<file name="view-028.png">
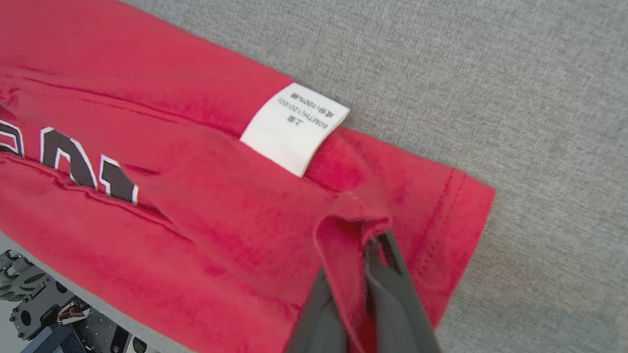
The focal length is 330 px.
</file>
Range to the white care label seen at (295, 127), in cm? 12.9 cm
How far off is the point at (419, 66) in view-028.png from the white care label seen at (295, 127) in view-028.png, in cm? 5.3 cm
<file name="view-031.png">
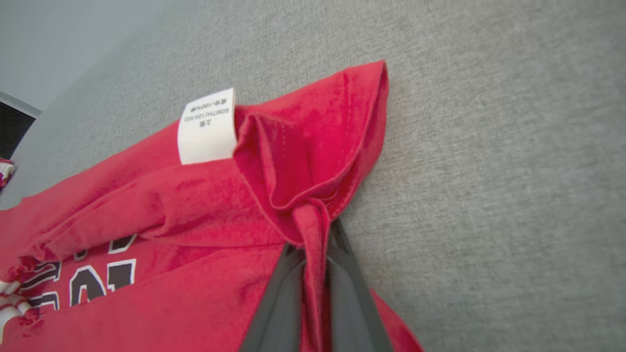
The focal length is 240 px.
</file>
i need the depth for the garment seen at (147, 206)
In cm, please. 11.2 cm
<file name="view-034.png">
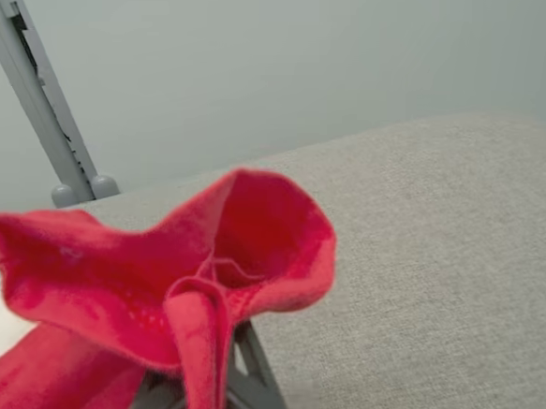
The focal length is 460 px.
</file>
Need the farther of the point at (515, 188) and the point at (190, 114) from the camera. the point at (190, 114)
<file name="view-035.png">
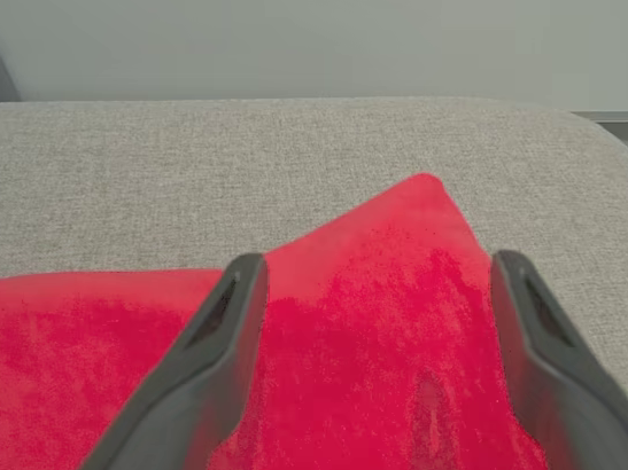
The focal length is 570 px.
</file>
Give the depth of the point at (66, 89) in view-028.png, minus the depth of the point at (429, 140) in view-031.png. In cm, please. 9.0 cm
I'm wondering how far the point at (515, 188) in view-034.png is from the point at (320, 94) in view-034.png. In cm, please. 45.3 cm
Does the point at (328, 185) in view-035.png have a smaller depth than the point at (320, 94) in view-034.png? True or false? true
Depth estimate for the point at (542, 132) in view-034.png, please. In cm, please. 41.6 cm
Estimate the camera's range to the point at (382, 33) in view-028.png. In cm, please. 13.1 cm
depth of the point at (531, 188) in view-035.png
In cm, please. 25.5 cm
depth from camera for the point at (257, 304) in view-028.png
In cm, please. 14.9 cm
